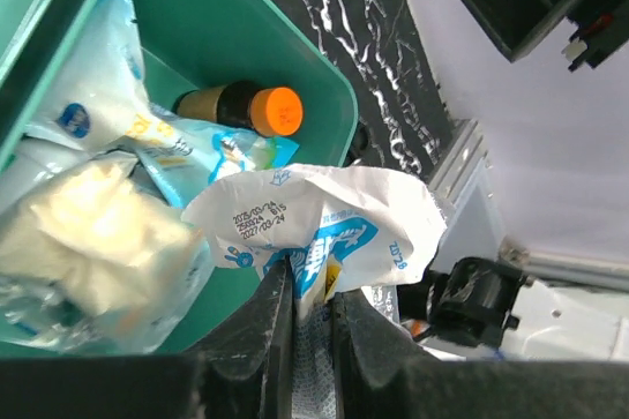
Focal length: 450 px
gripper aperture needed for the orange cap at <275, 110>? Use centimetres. 3.2 cm
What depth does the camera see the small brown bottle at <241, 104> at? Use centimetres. 27.4 cm
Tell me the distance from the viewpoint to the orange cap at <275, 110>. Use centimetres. 26.5 cm
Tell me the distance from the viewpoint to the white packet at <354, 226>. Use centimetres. 11.0 cm
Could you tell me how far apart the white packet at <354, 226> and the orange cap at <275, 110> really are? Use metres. 0.170 m
